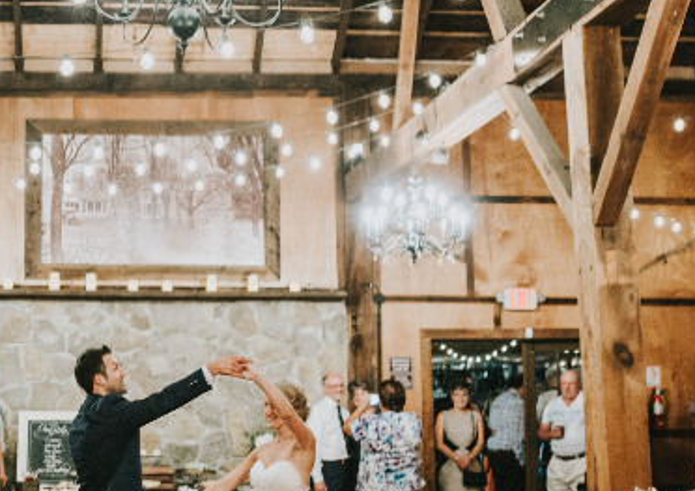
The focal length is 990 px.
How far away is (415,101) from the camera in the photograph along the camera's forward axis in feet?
29.9

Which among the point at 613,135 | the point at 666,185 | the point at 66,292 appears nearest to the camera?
the point at 613,135

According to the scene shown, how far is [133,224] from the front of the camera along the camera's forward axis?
29.0ft

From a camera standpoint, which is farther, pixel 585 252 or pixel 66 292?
pixel 66 292

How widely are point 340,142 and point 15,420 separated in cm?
391

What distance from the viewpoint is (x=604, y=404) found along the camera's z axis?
447 centimetres

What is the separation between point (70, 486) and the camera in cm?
777

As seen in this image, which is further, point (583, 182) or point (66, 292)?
point (66, 292)

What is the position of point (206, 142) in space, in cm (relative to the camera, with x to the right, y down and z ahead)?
(-132, -96, 912)

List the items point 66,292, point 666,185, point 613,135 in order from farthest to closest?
point 666,185, point 66,292, point 613,135

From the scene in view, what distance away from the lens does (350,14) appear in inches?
356

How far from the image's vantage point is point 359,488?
767 centimetres

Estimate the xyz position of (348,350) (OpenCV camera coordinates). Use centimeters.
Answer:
(-1, 95, 911)

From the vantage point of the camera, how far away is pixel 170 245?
8.87m

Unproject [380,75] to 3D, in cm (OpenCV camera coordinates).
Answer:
(28, -161, 956)

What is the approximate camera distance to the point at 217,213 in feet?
29.6

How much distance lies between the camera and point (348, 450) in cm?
822

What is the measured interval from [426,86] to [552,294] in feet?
7.58

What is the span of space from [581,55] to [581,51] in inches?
0.7

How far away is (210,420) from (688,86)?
5.62 meters

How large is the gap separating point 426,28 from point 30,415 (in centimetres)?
504

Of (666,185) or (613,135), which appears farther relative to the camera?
(666,185)

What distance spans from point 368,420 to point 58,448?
2.71m
